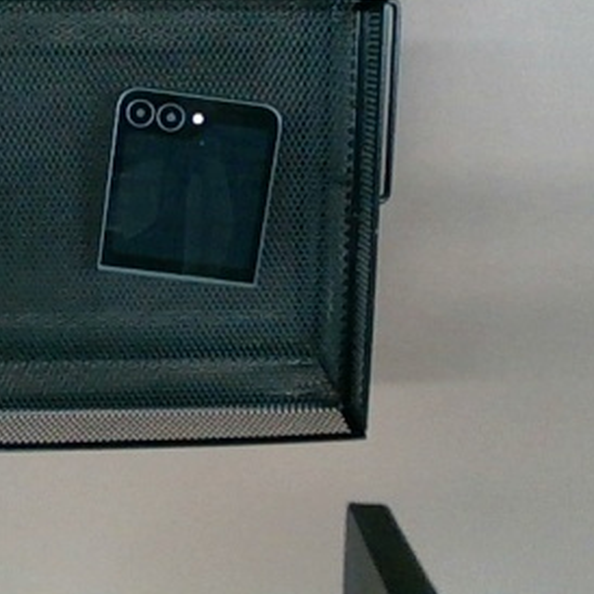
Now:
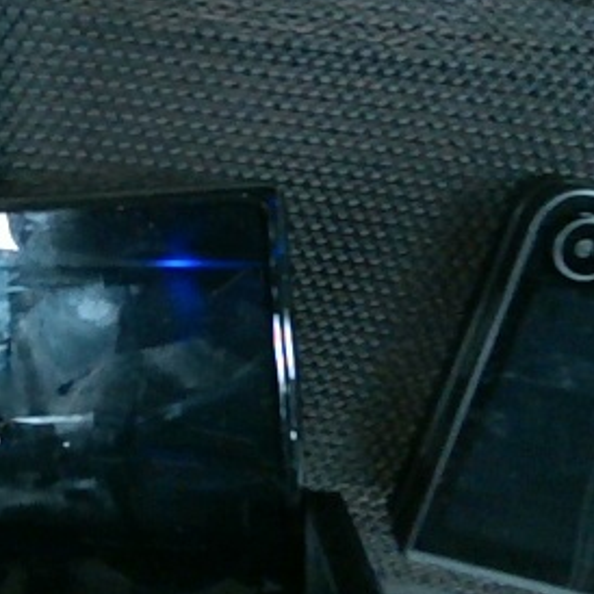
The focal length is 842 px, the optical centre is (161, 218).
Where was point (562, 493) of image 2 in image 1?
[160, 227]
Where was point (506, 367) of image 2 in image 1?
[121, 172]
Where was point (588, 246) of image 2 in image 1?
[141, 111]
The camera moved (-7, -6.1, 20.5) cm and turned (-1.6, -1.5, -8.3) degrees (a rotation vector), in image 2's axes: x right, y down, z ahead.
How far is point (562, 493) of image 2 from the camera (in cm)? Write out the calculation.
Match in image 1: (160, 227)
Lens distortion: small
Without the rotation = (160, 227) rotated by (1.6, 1.5, 8.3) degrees = (182, 205)
Disparity in x = 182 − 562 = -380 px
Pixels from centre = 182 − 161 = 21 px
Depth = (focal length × move right − pixels from centre × move ahead) ÷ disparity = (842 × (-7) − 21 × 20.5) ÷ (-380) = (-5894 − 430.5) ÷ (-380) = -6324.5 ÷ (-380) = 16.6 cm
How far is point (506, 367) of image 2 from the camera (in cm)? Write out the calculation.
Match in image 1: (121, 172)
Lens distortion: small
Without the rotation = (121, 172) rotated by (1.6, 1.5, 8.3) degrees = (152, 145)
Disparity in x = 152 − 506 = -354 px
Pixels from centre = 152 − 161 = -9 px
Depth = (focal length × move right − pixels from centre × move ahead) ÷ disparity = (842 × (-7) − (-9) × 20.5) ÷ (-354) = (-5894 − (-184.5)) ÷ (-354) = -5709.5 ÷ (-354) = 16.1 cm
